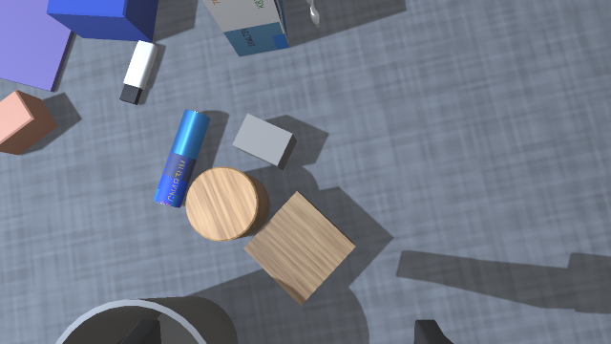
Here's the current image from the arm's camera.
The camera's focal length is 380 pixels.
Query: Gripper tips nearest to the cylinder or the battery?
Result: the cylinder
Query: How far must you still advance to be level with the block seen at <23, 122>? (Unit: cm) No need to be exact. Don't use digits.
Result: thirteen centimetres
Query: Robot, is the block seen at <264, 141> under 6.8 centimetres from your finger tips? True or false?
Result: false
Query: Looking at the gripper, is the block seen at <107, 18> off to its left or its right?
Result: left
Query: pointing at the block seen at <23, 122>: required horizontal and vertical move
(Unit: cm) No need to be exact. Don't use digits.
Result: left nineteen centimetres, up eight centimetres
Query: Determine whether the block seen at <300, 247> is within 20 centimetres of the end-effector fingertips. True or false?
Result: true
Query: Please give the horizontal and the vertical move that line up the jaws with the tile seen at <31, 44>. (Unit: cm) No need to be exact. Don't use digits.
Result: left twenty centimetres, up fourteen centimetres
